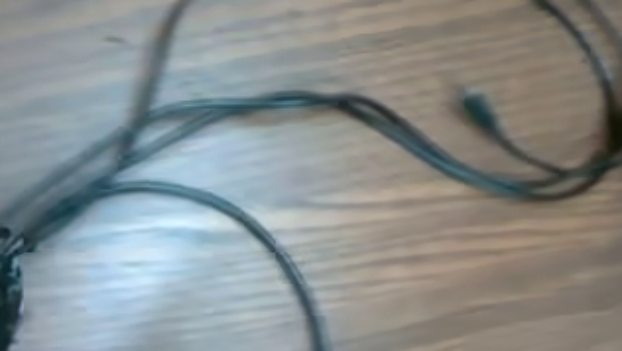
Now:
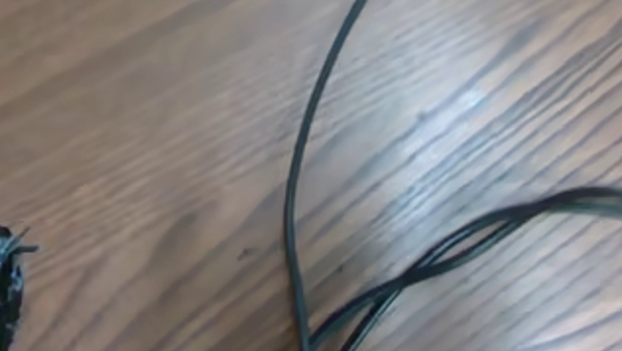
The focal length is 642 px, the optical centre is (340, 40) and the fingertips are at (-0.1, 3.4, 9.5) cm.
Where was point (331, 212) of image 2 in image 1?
[198, 42]
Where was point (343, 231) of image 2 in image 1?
[200, 60]
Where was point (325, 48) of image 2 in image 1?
out of view
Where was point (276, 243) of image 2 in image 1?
[142, 44]
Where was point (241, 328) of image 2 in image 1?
[83, 92]
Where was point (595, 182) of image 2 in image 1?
[390, 112]
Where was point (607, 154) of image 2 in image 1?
[404, 99]
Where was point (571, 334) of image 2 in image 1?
[333, 204]
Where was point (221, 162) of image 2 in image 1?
out of view
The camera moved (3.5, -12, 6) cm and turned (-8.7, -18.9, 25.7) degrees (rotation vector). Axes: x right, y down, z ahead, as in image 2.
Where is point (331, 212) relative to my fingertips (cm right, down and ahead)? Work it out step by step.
In image 1: (198, 42)
Lens distortion: small
With the camera's turn undone = (198, 42) rotated by (8.7, 18.9, -25.7) degrees = (399, -39)
Disparity in y = -39 - 212 = -251 px
Pixels from centre = -39 - 40 = -79 px
Depth = (focal length × move down - pixels from centre × move ahead) / disparity = (642 × (-12) - (-79) × 6) / (-251) = (-7704 - (-474)) / (-251) = -7230 / (-251) = 28.8 cm
Right of the camera = (x - centre x) × depth / focal length = (331 - 340) × 28.8 / 642 = -0.4 cm
Down from the camera = (y - centre y) × depth / focal length = (212 - 40) × 28.8 / 642 = 7.7 cm
From the fingertips = (right, down, depth) - fingertips = (-0.4, 7.7, 28.8) - (-0.1, 3.4, 9.5) = (-0.3, 4.3, 19.3) cm
Is that point where the fingertips would close? no
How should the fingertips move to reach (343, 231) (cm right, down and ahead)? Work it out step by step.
In image 1: (200, 60)
Lens distortion: small
With the camera's turn undone = (200, 60) rotated by (8.7, 18.9, -25.7) degrees = (408, -24)
Disparity in y = -24 - 231 = -255 px
Pixels from centre = -24 - 40 = -64 px
Depth = (focal length × move down - pixels from centre × move ahead) / disparity = (642 × (-12) - (-64) × 6) / (-255) = (-7704 - (-384)) / (-255) = -7320 / (-255) = 28.7 cm
Right of the camera = (x - centre x) × depth / focal length = (343 - 340) × 28.7 / 642 = 0.1 cm
Down from the camera = (y - centre y) × depth / focal length = (231 - 40) × 28.7 / 642 = 8.5 cm
From the fingertips = (right, down, depth) - fingertips = (0.1, 8.5, 28.7) - (-0.1, 3.4, 9.5) = (0.2, 5.1, 19.2) cm
Is that point where the fingertips would close? no
